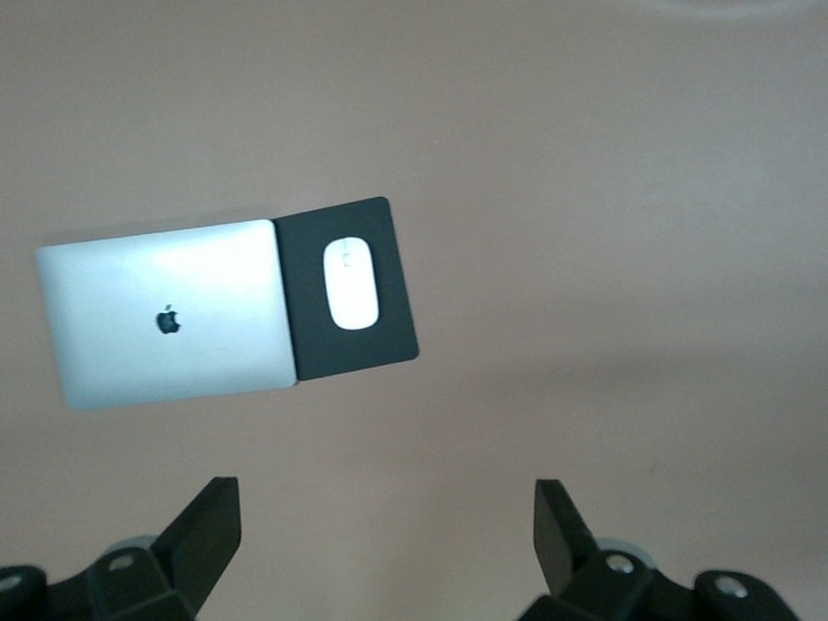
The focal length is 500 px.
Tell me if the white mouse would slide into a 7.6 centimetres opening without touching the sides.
Yes
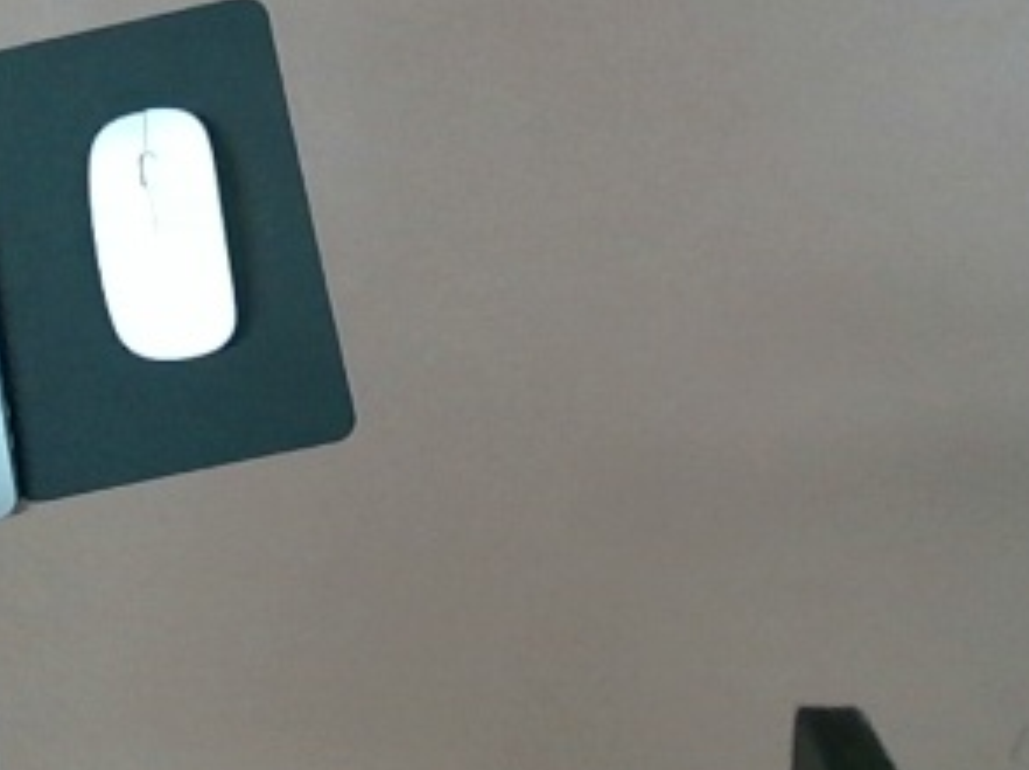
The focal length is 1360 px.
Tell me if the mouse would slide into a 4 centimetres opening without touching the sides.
No
